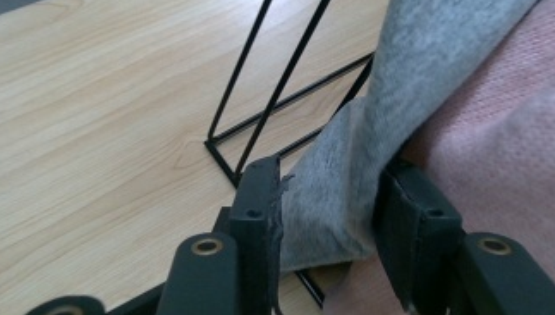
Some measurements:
(1) The pink hat @ [547, 131] is how far from the point at [449, 4]? Measure in centimetres. Digits only.
Solution: 3
(2) Please compute the straight-line distance between the point at [306, 69] and the point at [404, 281]. Measure in centimetres. Digits only.
Solution: 21
(3) Is it the point at [540, 262] or the point at [306, 69] that's farther from the camera?
Solution: point at [306, 69]
(4) how far away is the pink hat @ [547, 131] from the camera in this shot
Measure in centimetres. Digits only.
Solution: 7
(5) Along the viewing direction, how far away is the point at [224, 6]? Measure in centimetres. Digits only.
Solution: 30
(6) How far does the point at [404, 281] lie from the point of view of this shot? Measure in centimetres. Digits only.
Solution: 8
(7) Is the point at [329, 272] more remote from the camera than the point at [449, 4]?
Solution: yes
